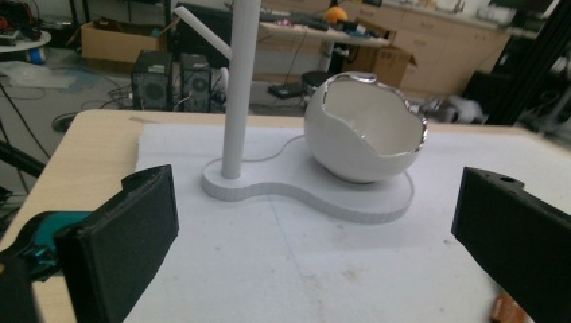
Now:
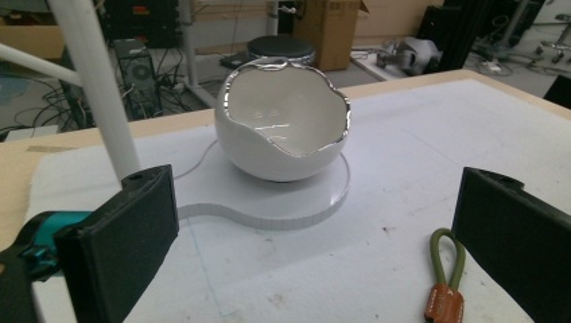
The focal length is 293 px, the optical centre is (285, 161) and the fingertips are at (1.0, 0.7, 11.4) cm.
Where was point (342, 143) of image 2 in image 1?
[416, 155]
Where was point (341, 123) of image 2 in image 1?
[416, 138]
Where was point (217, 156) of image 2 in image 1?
[294, 151]
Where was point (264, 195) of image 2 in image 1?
[337, 189]
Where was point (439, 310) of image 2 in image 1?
[504, 315]
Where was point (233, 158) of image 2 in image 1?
[316, 151]
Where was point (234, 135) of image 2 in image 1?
[324, 130]
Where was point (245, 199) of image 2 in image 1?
[322, 189]
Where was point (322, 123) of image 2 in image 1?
[396, 137]
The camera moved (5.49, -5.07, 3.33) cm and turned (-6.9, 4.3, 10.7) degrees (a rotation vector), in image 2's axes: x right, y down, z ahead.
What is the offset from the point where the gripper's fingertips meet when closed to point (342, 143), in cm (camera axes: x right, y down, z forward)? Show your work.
In image 1: (416, 155)
Lens distortion: small
Without the rotation = (416, 155) rotated by (6.9, -4.3, -10.7) degrees = (386, 98)
Parallax in y = 98 - 143 = -45 px
Pixels from centre = 98 - 161 = -63 px
Depth = (focal length * move down - pixels from centre * move ahead) / parallax = (293 * (-5.07) - (-63) * 3.33) / (-45) = (-1485.51 - (-209.79)) / (-45) = -1275.72 / (-45) = 28.3 cm
Right of the camera = (x - centre x) * depth / focal length = (342 - 285) * 28.3 / 293 = 5.5 cm
Down from the camera = (y - centre y) * depth / focal length = (143 - 161) * 28.3 / 293 = -1.7 cm
Offset = (right, down, depth) - fingertips = (5.5, -1.7, 28.3) - (1.0, 0.7, 11.4) = (4.5, -2.4, 16.9) cm
Between the fingers? no
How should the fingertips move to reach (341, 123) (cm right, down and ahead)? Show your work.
In image 1: (416, 138)
Lens distortion: small
Without the rotation = (416, 138) rotated by (6.9, -4.3, -10.7) degrees = (383, 81)
Parallax in x = 383 - 341 = 42 px
Pixels from centre = 383 - 285 = 98 px
Depth = (focal length * move right - pixels from centre * move ahead) / parallax = (293 * 5.49 - 98 * 3.33) / 42 = (1608.57 - 326.34) / 42 = 1282.23 / 42 = 30.5 cm
Right of the camera = (x - centre x) * depth / focal length = (341 - 285) * 30.5 / 293 = 5.8 cm
Down from the camera = (y - centre y) * depth / focal length = (123 - 161) * 30.5 / 293 = -4.0 cm
Offset = (right, down, depth) - fingertips = (5.8, -4.0, 30.5) - (1.0, 0.7, 11.4) = (4.8, -4.7, 19.1) cm
Between the fingers? no
